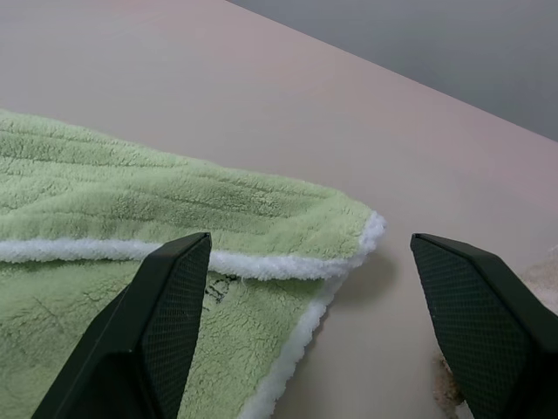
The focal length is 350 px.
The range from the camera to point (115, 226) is 0.151 meters.
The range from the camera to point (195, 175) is 0.168 meters.
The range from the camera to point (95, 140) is 0.185 meters.
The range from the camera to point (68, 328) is 0.121 meters.
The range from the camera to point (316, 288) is 0.157 meters.
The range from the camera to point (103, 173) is 0.175 meters.
